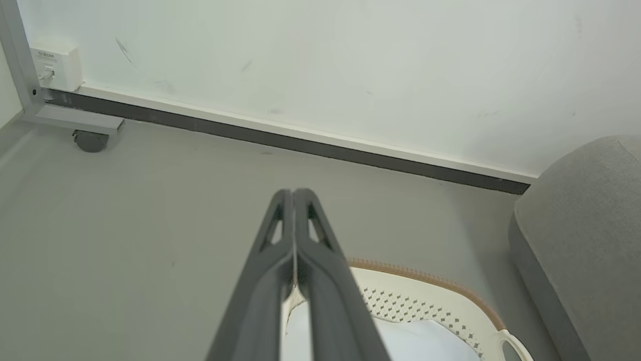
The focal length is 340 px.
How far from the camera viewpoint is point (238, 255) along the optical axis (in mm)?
599

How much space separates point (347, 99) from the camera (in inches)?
30.48

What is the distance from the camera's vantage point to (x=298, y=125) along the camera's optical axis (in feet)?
2.668

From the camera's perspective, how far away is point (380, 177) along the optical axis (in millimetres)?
873

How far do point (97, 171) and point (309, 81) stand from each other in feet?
1.597

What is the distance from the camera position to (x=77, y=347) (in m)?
0.423

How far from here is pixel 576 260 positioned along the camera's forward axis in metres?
0.563

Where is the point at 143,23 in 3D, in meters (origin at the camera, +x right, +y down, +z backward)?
(-0.362, -0.322, -0.642)

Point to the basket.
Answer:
[465, 316]

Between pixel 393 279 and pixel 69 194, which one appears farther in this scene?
pixel 69 194

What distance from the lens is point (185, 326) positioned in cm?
48.5

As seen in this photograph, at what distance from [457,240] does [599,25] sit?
51.0cm

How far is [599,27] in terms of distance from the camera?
680 millimetres

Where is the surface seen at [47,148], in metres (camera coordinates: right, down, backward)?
(-0.578, -0.067, -0.648)

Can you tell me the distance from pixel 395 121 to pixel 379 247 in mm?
304

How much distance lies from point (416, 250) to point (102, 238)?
0.605m

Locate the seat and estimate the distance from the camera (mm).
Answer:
(624, 240), 501 mm

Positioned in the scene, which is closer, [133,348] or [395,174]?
[133,348]

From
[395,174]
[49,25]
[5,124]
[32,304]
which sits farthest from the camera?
[395,174]
